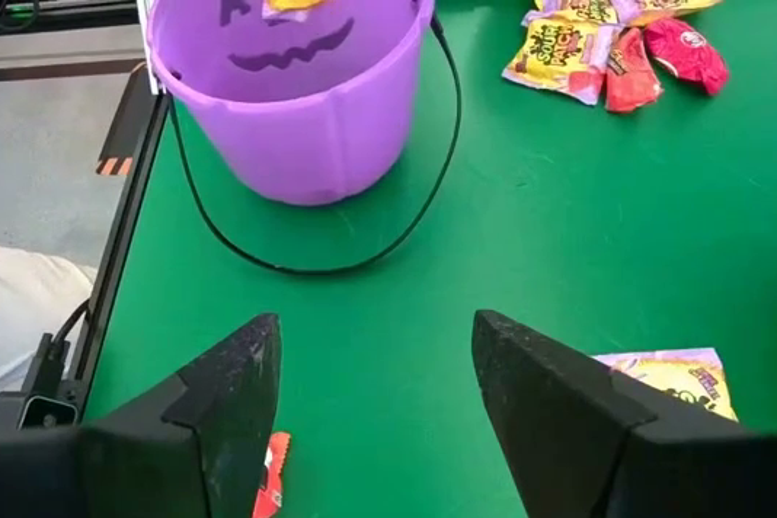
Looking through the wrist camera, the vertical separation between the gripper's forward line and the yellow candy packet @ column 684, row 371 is 10.4 centimetres down.
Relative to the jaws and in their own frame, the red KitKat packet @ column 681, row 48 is 26.9 centimetres to the right, 8.3 centimetres up and 30.9 centimetres forward.
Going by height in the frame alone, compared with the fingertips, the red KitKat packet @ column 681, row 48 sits higher.
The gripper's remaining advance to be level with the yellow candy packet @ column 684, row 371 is 14.1 centimetres.
